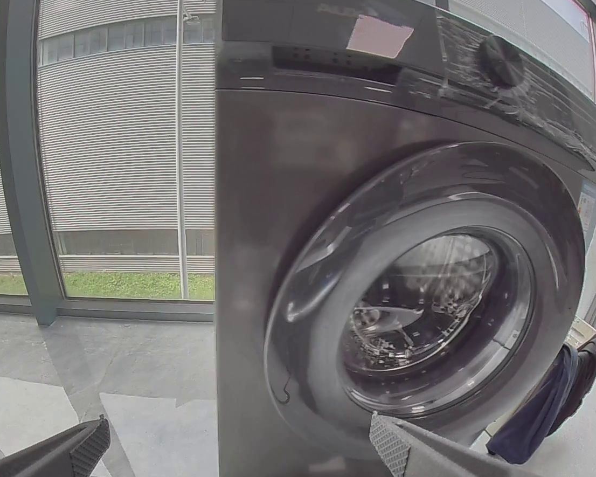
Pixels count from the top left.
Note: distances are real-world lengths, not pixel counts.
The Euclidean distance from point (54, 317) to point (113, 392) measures 567 millimeters.
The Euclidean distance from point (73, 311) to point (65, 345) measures 214 millimeters.
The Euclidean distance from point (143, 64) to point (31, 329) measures 1140 millimeters.
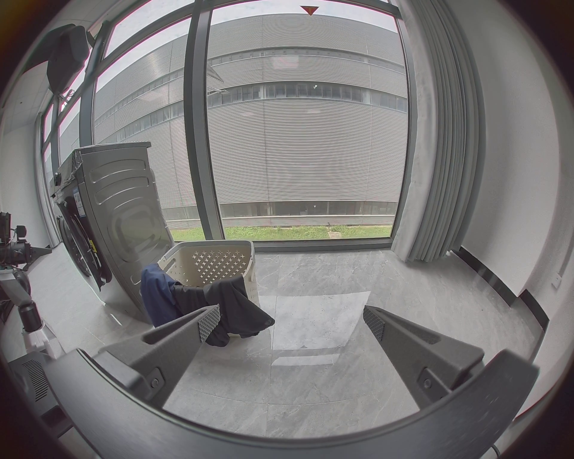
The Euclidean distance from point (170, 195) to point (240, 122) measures 778 millimeters.
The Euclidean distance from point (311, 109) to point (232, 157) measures 600 millimeters.
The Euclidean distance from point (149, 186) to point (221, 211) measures 565 millimeters.
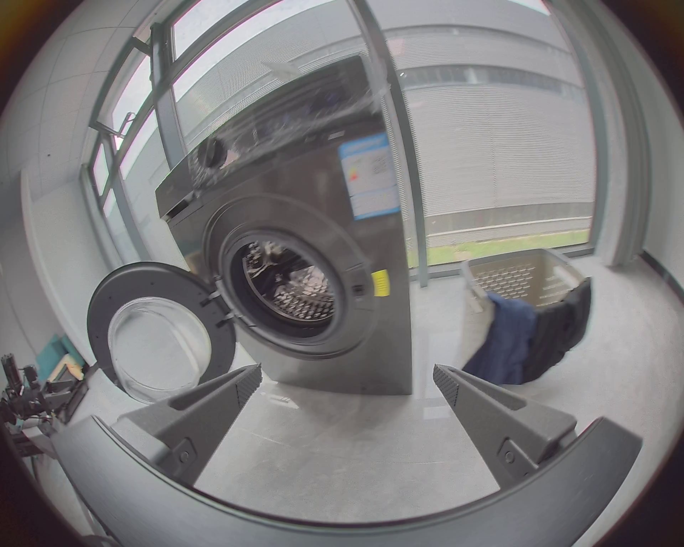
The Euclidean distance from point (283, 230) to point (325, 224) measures 83 millimeters.
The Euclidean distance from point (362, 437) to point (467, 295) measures 545 millimeters.
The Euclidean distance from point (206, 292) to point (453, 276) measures 1212 millimeters.
